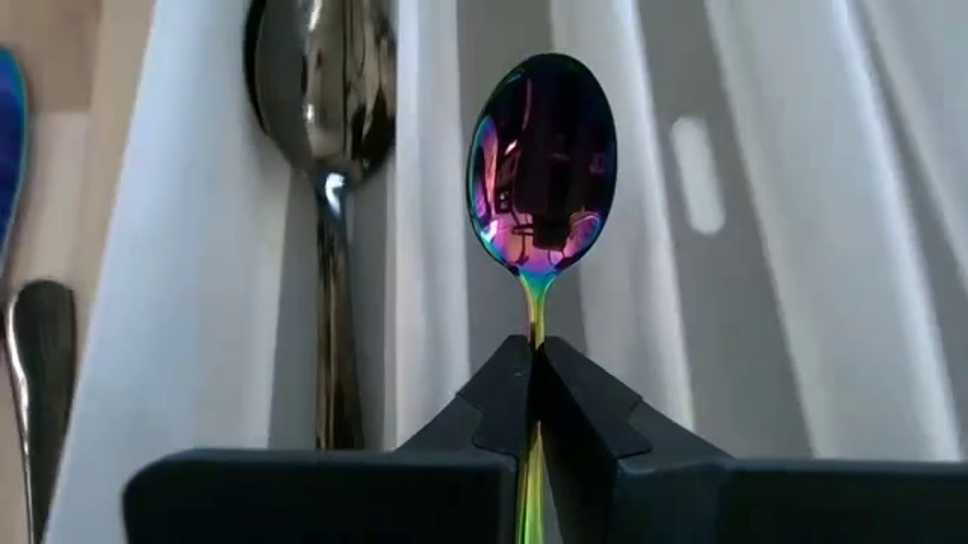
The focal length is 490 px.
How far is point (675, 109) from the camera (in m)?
0.165
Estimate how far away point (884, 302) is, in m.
0.126
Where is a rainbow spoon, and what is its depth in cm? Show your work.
Position in the image: (540, 163)
Edges: (468, 201), (611, 201)
Size in the image = 611 − 468 = 143 px
Actual size ≈ 3.3 cm
Depth = focal length × actual size / size in the image = 490 × 3.3 / 143 = 11.3 cm
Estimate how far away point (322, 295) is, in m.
0.139
